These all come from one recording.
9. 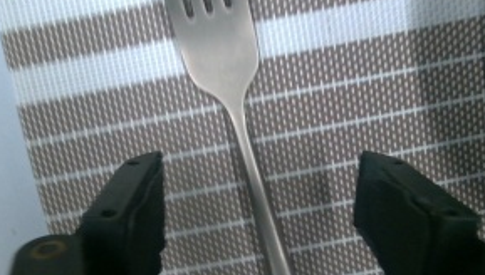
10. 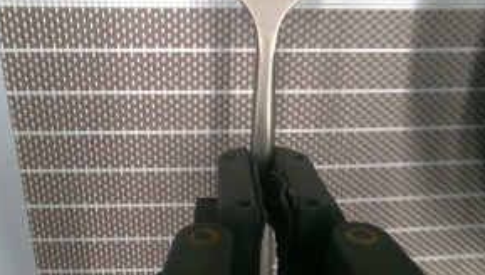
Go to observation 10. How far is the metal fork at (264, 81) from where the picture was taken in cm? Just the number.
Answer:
10.1
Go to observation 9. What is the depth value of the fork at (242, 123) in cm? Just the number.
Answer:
11.6
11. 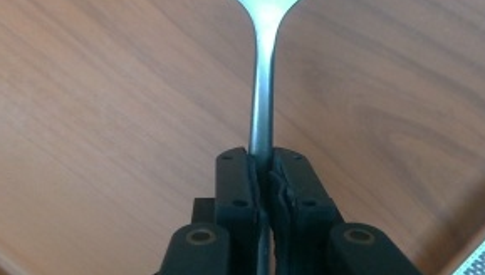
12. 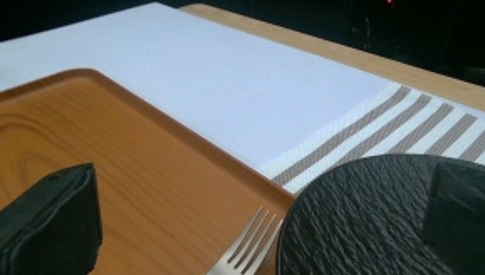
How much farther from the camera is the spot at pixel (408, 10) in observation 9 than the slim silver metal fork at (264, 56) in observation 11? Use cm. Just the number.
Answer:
2.5
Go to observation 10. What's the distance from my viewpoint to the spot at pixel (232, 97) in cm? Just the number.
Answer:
11.8
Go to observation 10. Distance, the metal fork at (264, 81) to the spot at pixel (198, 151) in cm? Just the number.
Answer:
3.5
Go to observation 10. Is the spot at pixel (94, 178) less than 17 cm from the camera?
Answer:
Yes.
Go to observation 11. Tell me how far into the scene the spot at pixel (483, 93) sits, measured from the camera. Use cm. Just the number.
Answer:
12.0
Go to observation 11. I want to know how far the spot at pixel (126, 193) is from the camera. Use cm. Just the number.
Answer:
14.6
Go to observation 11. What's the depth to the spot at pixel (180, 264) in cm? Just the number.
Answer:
6.1
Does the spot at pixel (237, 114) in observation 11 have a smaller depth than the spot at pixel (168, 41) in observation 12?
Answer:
Yes.
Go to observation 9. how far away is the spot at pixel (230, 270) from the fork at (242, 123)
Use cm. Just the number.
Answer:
5.1
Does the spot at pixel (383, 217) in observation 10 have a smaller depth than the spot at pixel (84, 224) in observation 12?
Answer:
No.
